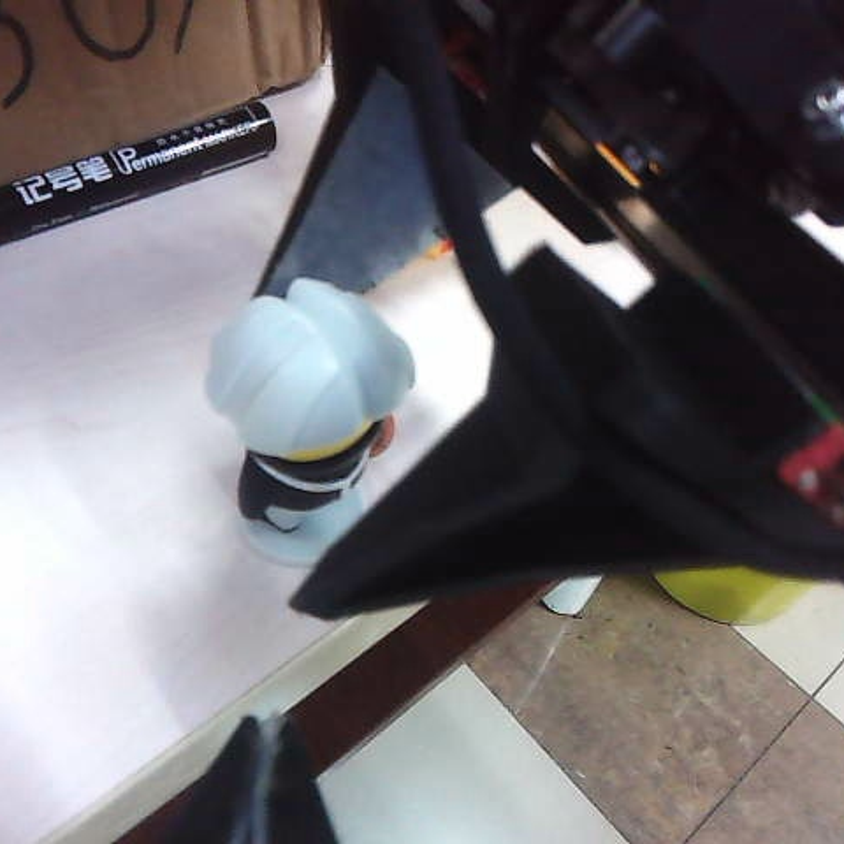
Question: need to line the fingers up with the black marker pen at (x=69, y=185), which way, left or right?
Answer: left

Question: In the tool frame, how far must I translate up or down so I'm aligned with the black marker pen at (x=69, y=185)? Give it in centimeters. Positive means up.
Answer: 2.1

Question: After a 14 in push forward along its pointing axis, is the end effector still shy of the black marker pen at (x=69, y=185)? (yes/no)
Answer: no

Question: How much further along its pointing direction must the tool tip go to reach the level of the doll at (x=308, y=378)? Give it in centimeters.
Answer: 6.6

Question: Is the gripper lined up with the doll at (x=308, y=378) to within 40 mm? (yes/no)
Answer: yes

